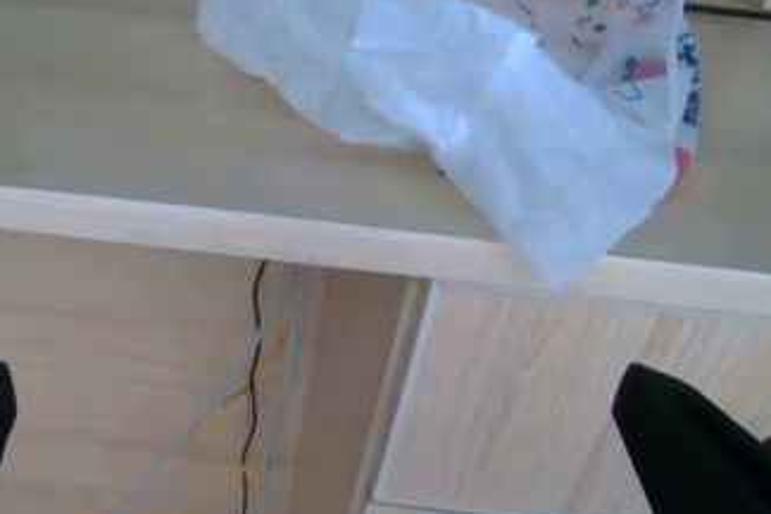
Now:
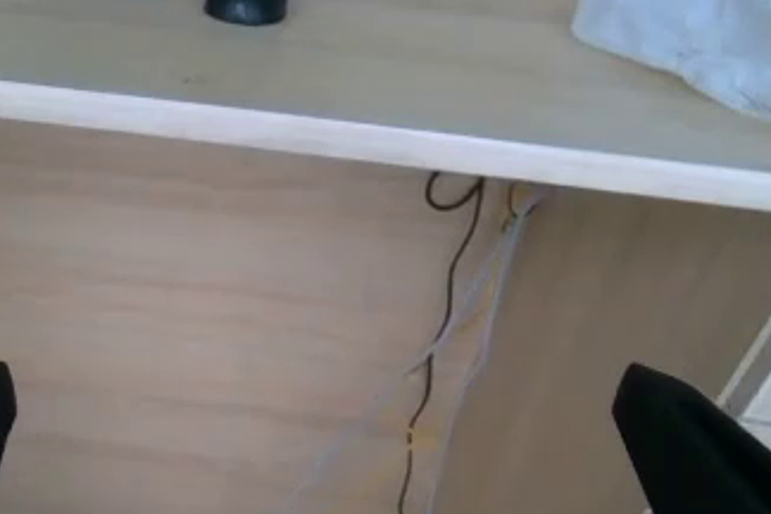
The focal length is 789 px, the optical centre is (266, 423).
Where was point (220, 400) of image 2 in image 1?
[42, 426]
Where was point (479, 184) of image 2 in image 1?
hidden
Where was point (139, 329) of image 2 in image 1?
out of view
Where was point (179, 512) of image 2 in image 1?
out of view
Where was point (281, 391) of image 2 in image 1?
[105, 416]
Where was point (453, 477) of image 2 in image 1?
[285, 509]
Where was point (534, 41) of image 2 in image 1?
[142, 44]
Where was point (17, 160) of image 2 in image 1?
out of view
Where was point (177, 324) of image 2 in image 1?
out of view
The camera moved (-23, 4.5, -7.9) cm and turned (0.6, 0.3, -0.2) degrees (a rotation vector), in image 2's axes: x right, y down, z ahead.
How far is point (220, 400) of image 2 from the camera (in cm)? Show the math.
In image 1: (42, 426)
Lens distortion: small
With the camera's turn undone = (42, 426) rotated by (-0.6, -0.3, 0.2) degrees = (37, 433)
Parallax in x = 37 − 220 = -183 px
Pixels from centre = 37 − 266 = -229 px
Depth = (focal length × move right − pixels from centre × move ahead) ÷ parallax = (789 × (-23) − (-229) × (-7.9)) ÷ (-183) = (-18147 − 1809.1) ÷ (-183) = -19956.1 ÷ (-183) = 109.0 cm
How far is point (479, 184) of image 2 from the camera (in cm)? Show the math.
In image 1: hidden, so can't triangulate
Estimated depth ≈ 85.3 cm
